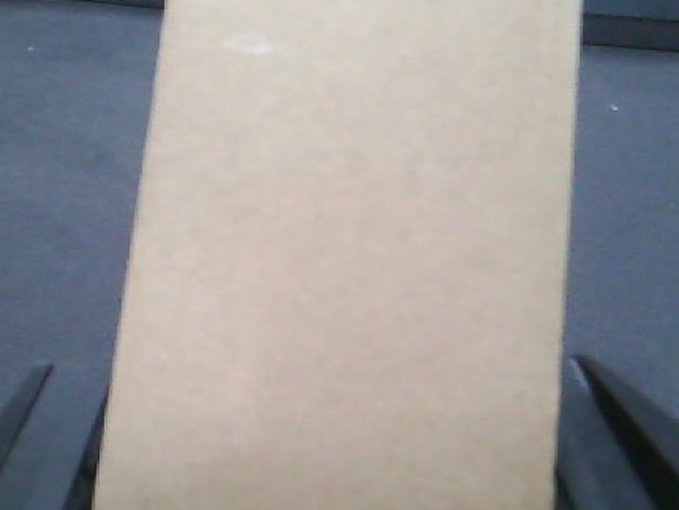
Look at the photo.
the spot at [52, 229]/the cardboard box at [349, 239] closer to camera:
cardboard box at [349, 239]
closer to camera (the spot at [602, 259] vs the spot at [157, 381]):
spot at [157, 381]
farther from lens, the spot at [307, 166] or the spot at [35, 144]:
spot at [35, 144]
camera range to the spot at [499, 329] (meters):
0.08
camera-to-spot at [202, 21] distance (meters):
0.08
distance the spot at [202, 21] to the spot at [157, 381] (meters):
0.04
spatial distance the cardboard box at [349, 239] to the spot at [499, 329] (meters):
0.02
